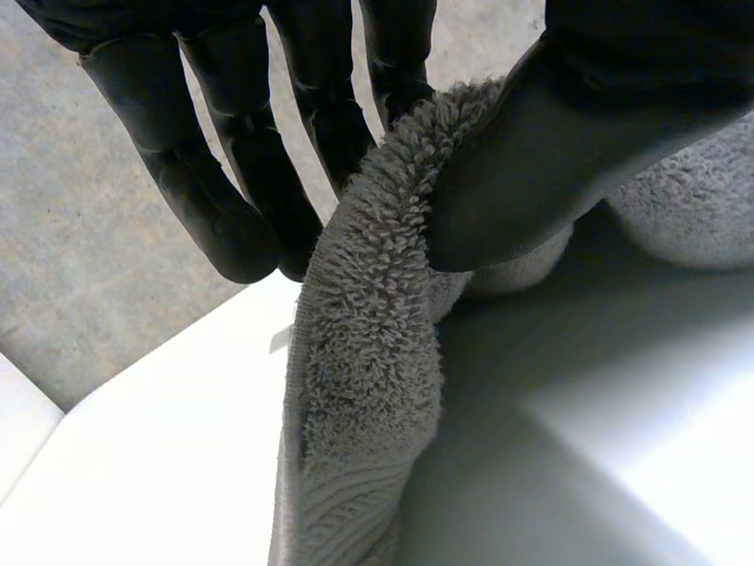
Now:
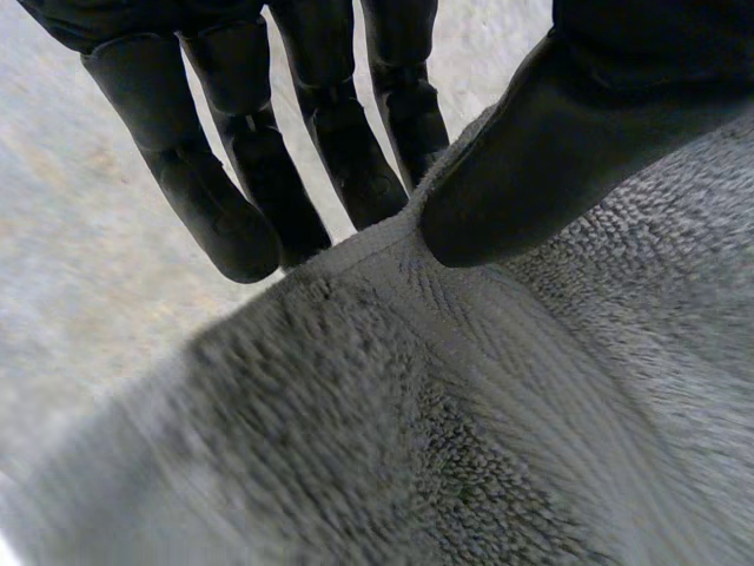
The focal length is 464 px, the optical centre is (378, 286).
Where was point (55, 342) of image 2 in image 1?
[8, 206]
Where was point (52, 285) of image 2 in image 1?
[5, 154]
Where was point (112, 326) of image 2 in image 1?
[60, 200]
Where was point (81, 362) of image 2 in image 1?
[31, 227]
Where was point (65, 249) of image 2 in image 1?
[17, 121]
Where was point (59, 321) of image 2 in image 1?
[11, 187]
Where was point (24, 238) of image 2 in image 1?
out of view
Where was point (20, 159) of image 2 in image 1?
out of view
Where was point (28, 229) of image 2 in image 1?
out of view
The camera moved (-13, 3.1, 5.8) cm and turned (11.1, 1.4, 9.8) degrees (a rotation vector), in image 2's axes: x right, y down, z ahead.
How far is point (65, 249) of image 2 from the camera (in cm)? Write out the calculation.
Same point in image 1: (17, 121)
Lens distortion: small
Corrected for the turn = (17, 121) rotated by (-11.1, -1.4, -9.8) degrees = (-3, 277)
Disparity in x = -3 - 65 = -68 px
Pixels from centre = -3 - 378 = -381 px
Depth = (focal length * move right - pixels from centre * move ahead) / disparity = (464 * (-13) - (-381) * 5.8) / (-68) = (-6032 - (-2209.8)) / (-68) = -3822.2 / (-68) = 56.2 cm
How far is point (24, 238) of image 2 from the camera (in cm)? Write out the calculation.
Same point in image 1: out of view, so can't triangulate
Depth by eye ~ 53.9 cm
